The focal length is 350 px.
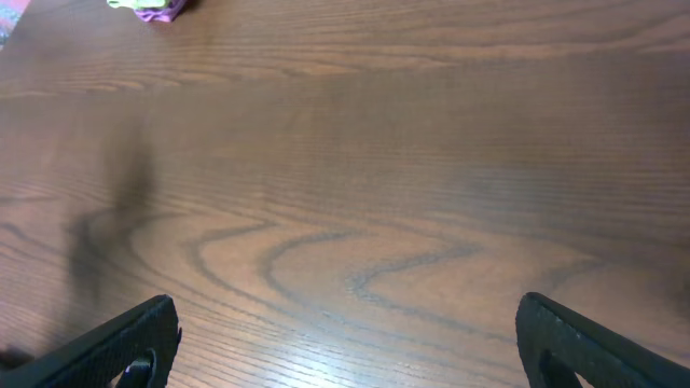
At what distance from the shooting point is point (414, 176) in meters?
0.320

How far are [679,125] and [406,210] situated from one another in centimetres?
21.2

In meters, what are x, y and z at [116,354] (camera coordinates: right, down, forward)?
(-0.046, 0.033, 0.071)

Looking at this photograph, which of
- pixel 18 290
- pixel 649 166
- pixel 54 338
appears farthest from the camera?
pixel 18 290

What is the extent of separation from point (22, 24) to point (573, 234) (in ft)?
3.527

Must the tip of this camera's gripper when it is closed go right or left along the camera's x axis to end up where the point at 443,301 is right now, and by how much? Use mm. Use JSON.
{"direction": "right", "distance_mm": 80}

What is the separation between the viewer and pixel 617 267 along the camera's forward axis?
24.3 centimetres

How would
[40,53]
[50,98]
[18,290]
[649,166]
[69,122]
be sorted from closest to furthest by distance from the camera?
[649,166] < [18,290] < [69,122] < [50,98] < [40,53]

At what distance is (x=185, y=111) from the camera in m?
0.463

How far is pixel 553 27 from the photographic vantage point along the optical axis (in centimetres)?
32.2

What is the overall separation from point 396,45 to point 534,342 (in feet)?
1.156

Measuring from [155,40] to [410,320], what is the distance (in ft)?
1.833

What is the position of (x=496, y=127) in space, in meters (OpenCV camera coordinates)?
(0.137, -0.057, 0.308)

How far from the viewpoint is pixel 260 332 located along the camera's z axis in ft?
1.050

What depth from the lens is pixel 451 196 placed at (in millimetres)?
301

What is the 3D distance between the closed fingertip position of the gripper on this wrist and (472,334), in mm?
205

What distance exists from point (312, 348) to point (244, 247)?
0.123 m

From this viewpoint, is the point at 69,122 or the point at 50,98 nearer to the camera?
the point at 69,122

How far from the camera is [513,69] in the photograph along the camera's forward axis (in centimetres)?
32.1

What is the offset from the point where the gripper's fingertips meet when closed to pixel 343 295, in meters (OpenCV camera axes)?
(0.002, 0.055, 0.210)

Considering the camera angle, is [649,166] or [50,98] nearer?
[649,166]

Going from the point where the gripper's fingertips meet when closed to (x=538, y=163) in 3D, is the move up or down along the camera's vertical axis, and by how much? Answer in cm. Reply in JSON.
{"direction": "up", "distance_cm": 5.9}

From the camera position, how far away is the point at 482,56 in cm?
33.8

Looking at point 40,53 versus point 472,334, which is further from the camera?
point 40,53

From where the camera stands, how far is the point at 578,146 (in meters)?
0.280

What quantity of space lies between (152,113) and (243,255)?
0.898ft

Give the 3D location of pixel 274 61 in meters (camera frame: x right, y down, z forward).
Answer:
(-0.085, -0.164, 0.437)
